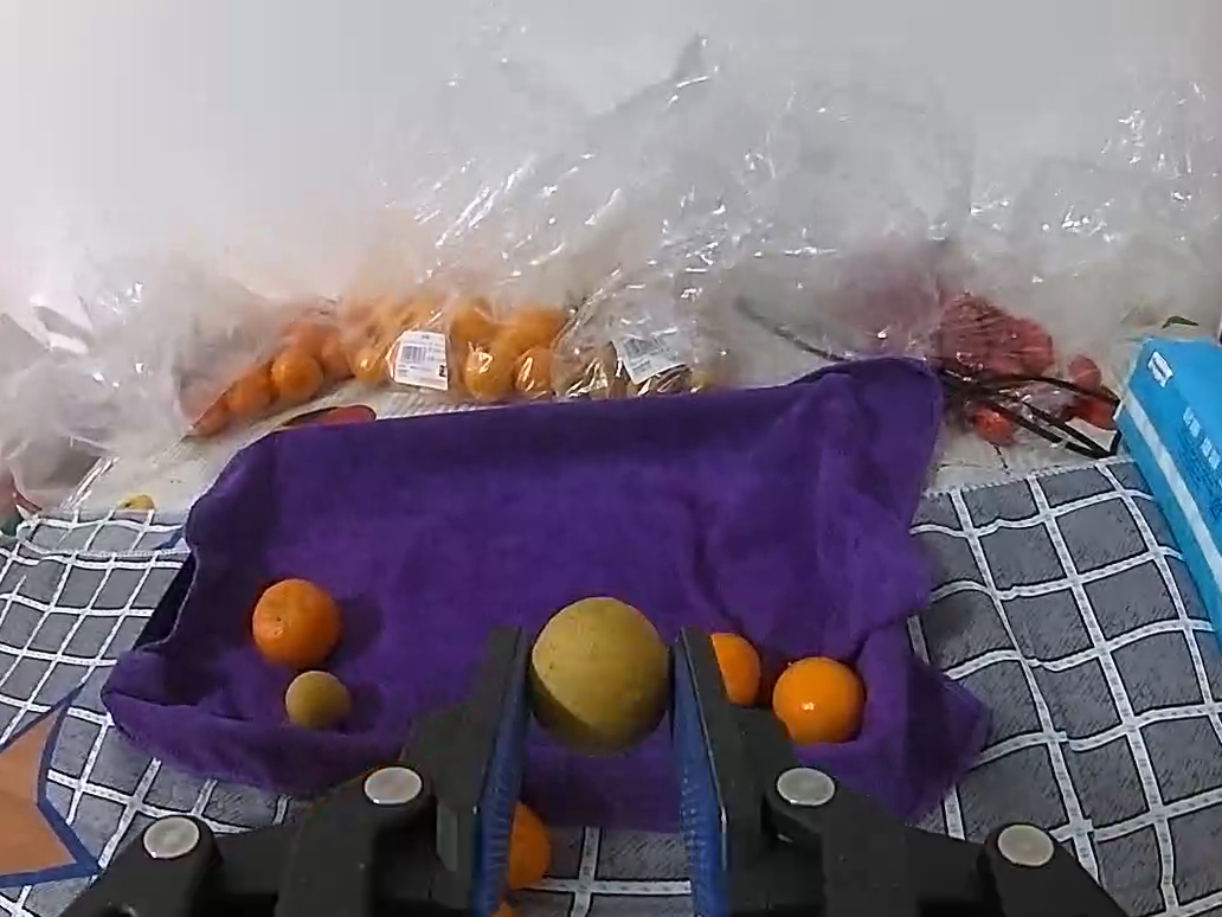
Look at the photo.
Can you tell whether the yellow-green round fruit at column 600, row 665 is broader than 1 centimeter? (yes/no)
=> Yes
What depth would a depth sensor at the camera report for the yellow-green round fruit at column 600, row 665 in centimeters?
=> 10.5
